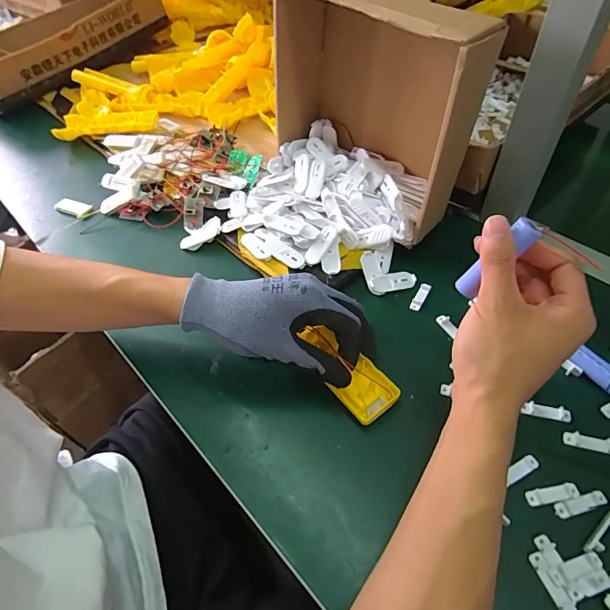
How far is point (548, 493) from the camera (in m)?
0.29
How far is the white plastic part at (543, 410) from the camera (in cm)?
32.6
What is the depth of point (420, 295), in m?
0.41
